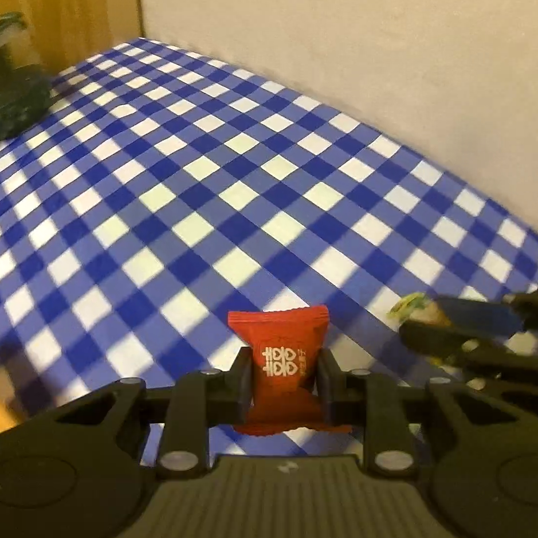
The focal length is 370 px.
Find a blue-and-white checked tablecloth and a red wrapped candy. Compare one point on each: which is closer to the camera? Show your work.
Blue-and-white checked tablecloth: at (208, 187), depth ≈ 33.7 cm
Red wrapped candy: at (279, 344), depth ≈ 14.9 cm
Comparison: 14.9 < 33.7
Closer to the camera: red wrapped candy
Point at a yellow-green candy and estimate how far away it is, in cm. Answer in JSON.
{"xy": [415, 307], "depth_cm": 19.6}
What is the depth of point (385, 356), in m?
0.254
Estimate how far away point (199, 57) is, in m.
0.488
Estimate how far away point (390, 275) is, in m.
0.292
